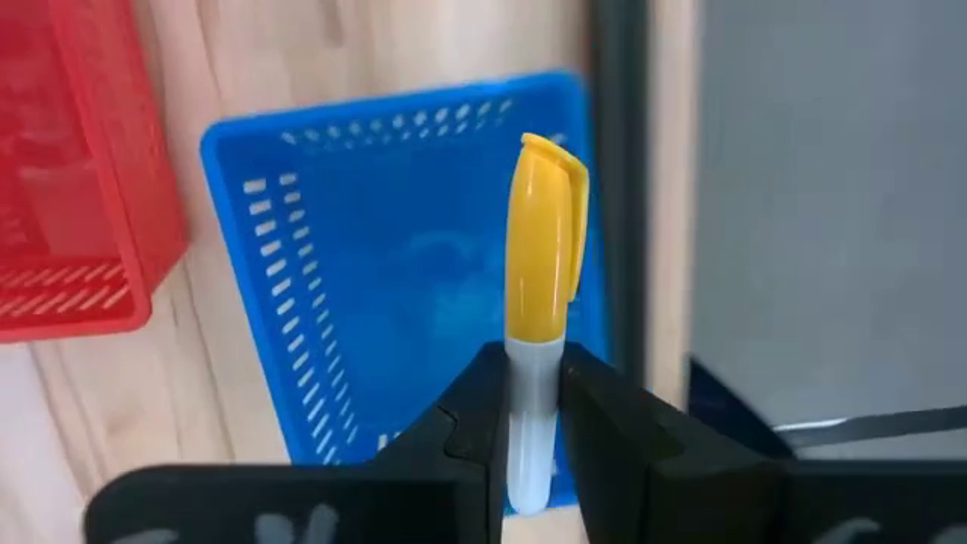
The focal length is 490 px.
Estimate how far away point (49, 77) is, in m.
0.18
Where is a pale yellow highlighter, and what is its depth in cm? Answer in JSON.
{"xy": [549, 189], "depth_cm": 8.5}
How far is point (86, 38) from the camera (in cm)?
13.8
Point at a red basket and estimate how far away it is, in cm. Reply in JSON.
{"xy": [92, 221], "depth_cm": 19.3}
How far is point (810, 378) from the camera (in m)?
1.24
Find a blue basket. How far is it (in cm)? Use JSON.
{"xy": [360, 186], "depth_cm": 20.1}
